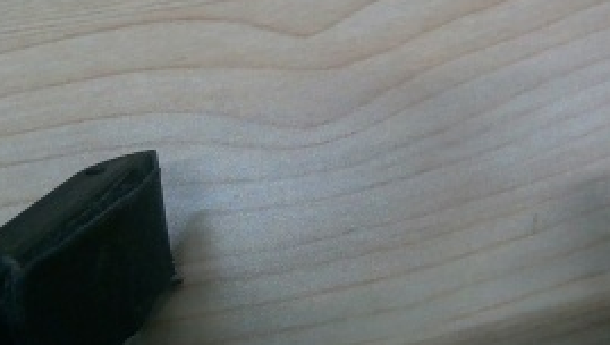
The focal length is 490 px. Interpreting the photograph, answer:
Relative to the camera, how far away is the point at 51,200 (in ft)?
0.237

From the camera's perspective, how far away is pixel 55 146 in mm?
115

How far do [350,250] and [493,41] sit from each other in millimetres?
61

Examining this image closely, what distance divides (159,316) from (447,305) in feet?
0.181

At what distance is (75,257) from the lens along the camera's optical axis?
6.5 centimetres

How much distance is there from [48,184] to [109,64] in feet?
0.102

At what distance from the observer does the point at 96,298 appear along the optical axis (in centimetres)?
6.9

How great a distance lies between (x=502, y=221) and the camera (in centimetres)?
9.8

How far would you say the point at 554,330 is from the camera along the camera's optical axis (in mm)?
89

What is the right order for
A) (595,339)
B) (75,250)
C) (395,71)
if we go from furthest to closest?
(395,71) > (595,339) > (75,250)

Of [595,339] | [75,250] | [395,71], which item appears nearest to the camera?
[75,250]

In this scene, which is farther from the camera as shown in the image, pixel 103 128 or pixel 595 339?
pixel 103 128

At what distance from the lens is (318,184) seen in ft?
0.343

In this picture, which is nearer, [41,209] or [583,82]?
[41,209]

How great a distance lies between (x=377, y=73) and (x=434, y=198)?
0.033 meters

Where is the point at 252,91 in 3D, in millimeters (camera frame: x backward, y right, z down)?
(-115, -12, -19)

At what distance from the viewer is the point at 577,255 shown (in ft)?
0.306

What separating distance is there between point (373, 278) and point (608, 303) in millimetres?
46

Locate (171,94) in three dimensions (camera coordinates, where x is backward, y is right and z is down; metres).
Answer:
(-0.117, -0.030, -0.018)

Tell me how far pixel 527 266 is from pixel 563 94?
4.1 cm

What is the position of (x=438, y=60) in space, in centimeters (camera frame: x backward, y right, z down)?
(-11.3, 3.2, -2.7)

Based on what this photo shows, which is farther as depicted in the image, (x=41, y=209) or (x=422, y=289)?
(x=422, y=289)

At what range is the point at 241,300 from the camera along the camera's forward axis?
0.321 feet
